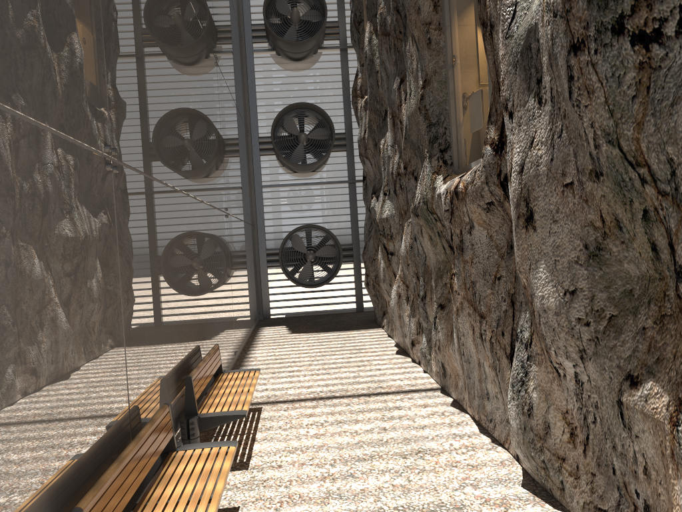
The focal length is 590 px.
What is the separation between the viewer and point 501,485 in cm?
444

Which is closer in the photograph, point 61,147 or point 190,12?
point 61,147

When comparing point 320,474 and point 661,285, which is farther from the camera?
point 320,474

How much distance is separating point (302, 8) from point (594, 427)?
14961 mm

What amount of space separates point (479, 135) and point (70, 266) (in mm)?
4893

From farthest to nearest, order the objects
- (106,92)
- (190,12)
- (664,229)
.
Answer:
(190,12), (106,92), (664,229)

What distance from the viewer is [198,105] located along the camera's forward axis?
25.0ft

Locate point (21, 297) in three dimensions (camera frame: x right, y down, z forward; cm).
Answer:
(-133, 17, 247)

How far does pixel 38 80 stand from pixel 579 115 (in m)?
2.75

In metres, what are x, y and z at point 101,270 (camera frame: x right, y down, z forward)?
(-1.41, 0.08, 3.48)

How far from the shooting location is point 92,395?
3213 millimetres

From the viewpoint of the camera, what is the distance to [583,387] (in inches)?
146

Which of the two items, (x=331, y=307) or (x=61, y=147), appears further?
(x=331, y=307)

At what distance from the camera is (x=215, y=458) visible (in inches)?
163

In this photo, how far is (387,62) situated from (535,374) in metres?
6.92

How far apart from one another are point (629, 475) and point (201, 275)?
499cm

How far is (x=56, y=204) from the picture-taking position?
2.90 meters

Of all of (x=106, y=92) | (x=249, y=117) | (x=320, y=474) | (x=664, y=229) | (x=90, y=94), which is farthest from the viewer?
(x=249, y=117)

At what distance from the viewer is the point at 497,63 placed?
4.77 m

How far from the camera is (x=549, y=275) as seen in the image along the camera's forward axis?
3.80 metres

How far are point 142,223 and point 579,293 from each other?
3.12 metres

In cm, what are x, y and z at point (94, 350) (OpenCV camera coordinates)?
(-137, 52, 328)

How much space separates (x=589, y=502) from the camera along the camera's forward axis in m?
3.75
